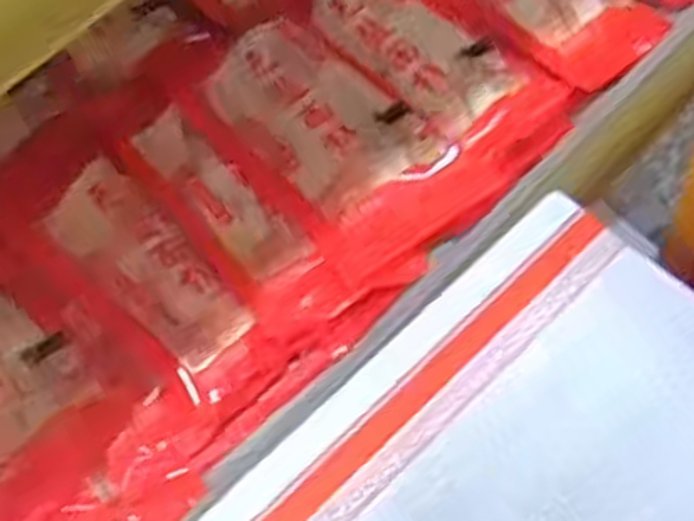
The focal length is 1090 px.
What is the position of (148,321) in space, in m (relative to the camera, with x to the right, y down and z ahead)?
(-0.081, 0.025, 0.450)

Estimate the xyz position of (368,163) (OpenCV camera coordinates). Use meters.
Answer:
(0.010, -0.042, 0.470)

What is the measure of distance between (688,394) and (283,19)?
257 mm

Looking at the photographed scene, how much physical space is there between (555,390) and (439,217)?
97mm

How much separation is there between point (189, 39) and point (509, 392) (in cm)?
24.8

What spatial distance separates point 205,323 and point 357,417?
73 mm

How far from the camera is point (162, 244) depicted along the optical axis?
46.8 centimetres

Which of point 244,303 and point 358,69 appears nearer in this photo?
point 244,303

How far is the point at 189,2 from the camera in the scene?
55.9 cm

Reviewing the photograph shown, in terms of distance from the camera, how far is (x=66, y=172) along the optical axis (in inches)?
19.27

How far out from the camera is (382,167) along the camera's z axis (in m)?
0.469

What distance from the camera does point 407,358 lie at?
0.448 m

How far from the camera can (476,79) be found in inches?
19.76

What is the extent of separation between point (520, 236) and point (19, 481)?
22.2 centimetres

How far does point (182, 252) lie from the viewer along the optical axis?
46.5cm

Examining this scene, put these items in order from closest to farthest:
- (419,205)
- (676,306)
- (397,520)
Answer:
1. (397,520)
2. (676,306)
3. (419,205)

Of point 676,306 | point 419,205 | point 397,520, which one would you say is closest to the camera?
point 397,520

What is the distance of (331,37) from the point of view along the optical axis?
0.520m

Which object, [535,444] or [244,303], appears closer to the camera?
[535,444]

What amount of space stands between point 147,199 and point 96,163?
3.1 centimetres

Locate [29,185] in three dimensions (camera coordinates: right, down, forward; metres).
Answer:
(-0.140, -0.033, 0.486)

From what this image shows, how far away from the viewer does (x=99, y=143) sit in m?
0.498
